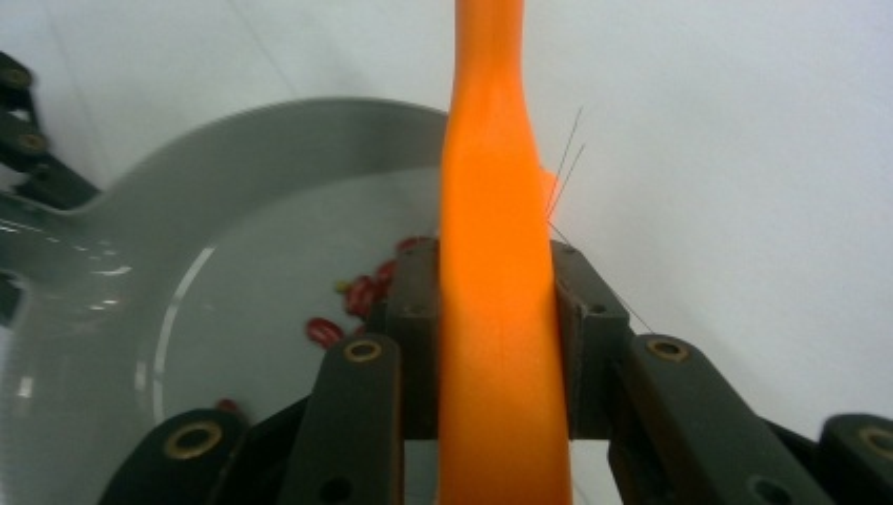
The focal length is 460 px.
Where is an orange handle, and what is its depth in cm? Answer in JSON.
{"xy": [504, 421], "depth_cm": 7.6}
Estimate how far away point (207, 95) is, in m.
0.227
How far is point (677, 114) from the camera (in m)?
0.194
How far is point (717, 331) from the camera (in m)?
0.153
